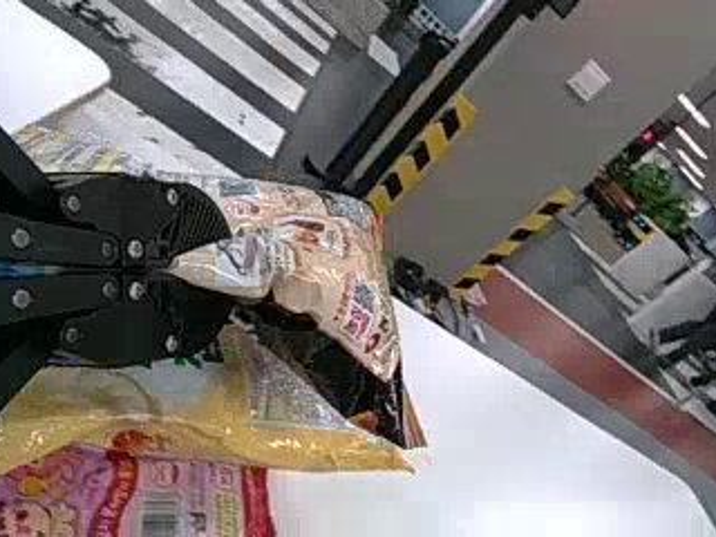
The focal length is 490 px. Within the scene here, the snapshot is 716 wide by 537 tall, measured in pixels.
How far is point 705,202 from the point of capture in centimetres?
652.3

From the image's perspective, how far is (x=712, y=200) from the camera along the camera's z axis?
6514 millimetres

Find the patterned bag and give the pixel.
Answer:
(332, 265)

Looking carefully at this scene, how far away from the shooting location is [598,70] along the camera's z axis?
189.4cm

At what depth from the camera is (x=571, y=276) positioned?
5043 millimetres

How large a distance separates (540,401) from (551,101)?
5.427 ft

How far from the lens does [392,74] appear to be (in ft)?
20.495

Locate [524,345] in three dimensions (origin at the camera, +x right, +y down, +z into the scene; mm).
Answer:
(977, 453, 2803)

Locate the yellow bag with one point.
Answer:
[171, 419]

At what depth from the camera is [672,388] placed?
15.097 feet

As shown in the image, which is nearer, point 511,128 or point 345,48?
point 511,128

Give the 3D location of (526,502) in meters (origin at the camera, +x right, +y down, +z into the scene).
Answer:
(0.187, 0.259, 0.526)

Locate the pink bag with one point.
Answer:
(115, 504)

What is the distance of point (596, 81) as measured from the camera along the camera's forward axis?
6.278 ft

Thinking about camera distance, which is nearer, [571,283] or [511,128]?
[511,128]

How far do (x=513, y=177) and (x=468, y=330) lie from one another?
29.73 inches

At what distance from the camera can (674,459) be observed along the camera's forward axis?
3.188 metres

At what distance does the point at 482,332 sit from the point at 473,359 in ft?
6.376

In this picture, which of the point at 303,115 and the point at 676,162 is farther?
the point at 676,162
